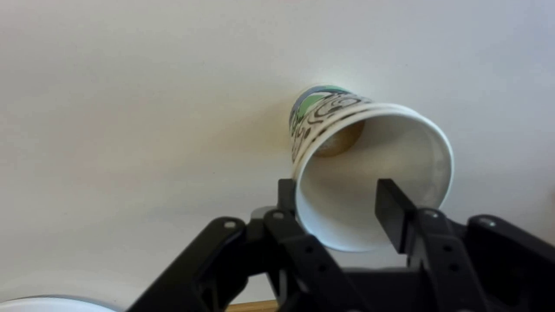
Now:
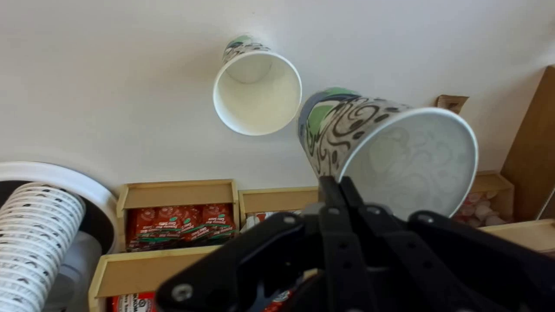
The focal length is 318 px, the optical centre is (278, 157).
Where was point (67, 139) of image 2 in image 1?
[87, 265]
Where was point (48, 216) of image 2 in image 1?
out of view
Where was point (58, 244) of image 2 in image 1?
out of view
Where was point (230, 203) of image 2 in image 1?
out of view
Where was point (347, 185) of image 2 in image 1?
on the gripper
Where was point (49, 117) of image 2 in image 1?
[64, 240]
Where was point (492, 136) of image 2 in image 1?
out of view
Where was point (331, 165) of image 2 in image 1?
moved
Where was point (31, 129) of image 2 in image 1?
[43, 256]
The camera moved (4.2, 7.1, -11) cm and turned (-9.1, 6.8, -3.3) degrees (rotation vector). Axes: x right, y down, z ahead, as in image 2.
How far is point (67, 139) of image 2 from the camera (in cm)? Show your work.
Same point in image 1: (87, 265)
Lens distortion: small
With the camera's turn undone = (87, 265) rotated by (9.1, -6.8, 3.3) degrees = (36, 205)
Shift in y = 205 − 139 = 66 px
Pixels from centre = 205 − 157 = 48 px
Depth = (focal length × move down − pixels from centre × move ahead) / shift = (318 × 7.1 − 48 × (-11)) / 66 = (2257.8 − (-528)) / 66 = 2785.8 / 66 = 42.2 cm
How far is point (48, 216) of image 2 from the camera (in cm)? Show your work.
Same point in image 1: out of view, so can't triangulate
Estimated depth ≈ 39.1 cm
